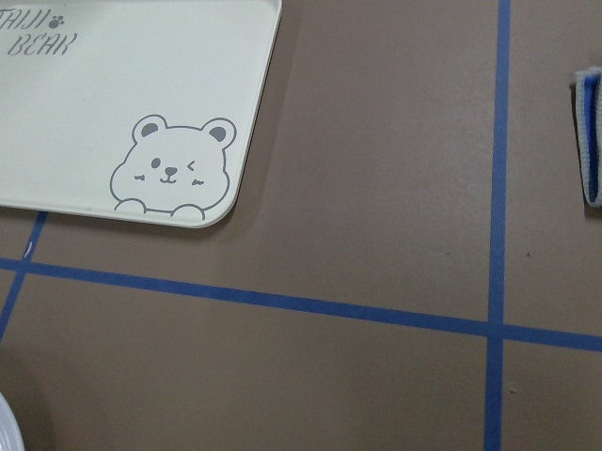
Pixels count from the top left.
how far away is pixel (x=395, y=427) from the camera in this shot 287 mm
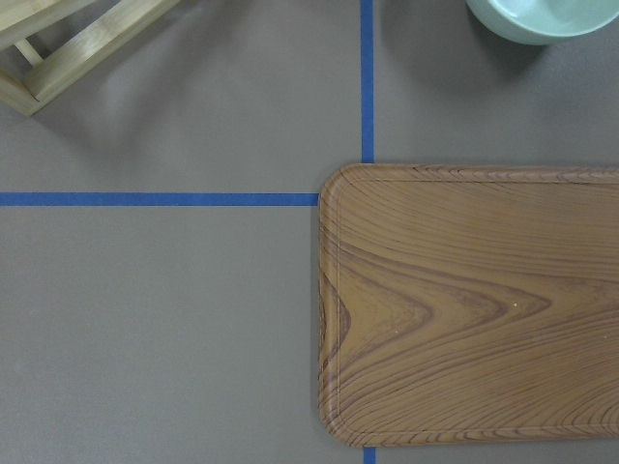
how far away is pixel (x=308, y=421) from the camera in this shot 345 mm
